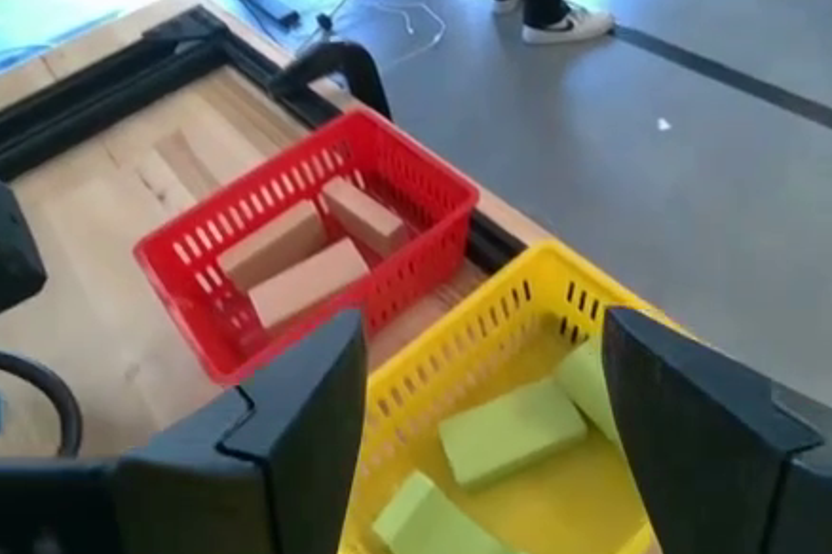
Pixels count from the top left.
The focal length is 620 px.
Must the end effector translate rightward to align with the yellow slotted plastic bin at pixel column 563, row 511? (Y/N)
Y
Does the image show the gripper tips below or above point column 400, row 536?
Above
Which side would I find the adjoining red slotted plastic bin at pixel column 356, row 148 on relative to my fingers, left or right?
Left
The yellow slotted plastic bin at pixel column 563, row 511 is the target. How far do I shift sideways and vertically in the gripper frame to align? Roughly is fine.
2 inches right / 6 inches down
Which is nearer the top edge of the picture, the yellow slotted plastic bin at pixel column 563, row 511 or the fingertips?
The fingertips
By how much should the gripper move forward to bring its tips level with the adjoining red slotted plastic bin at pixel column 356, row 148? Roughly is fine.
11 inches
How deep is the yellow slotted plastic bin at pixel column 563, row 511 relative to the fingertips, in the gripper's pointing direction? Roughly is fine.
4 inches
